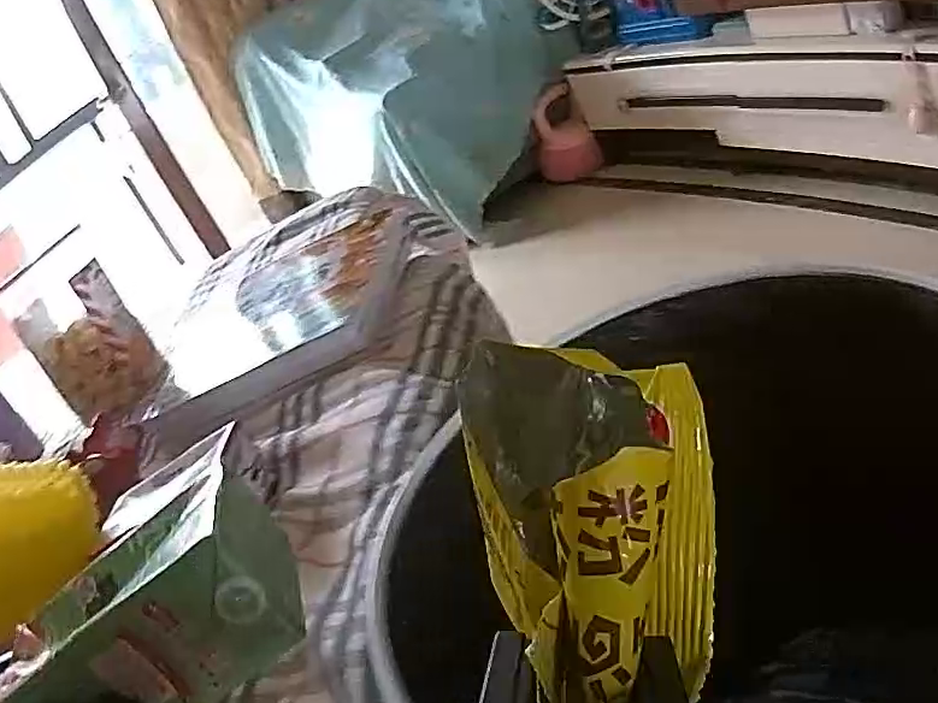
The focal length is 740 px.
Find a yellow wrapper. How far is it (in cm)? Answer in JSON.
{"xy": [629, 520], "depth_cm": 10.7}
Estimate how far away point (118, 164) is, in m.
3.025
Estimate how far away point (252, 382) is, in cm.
38.8
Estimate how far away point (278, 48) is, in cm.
186.4
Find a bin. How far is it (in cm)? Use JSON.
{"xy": [909, 460], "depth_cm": 23.6}
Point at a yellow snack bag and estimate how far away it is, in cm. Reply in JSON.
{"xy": [589, 460], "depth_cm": 10.9}
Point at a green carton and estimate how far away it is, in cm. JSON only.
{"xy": [187, 607], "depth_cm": 13.0}
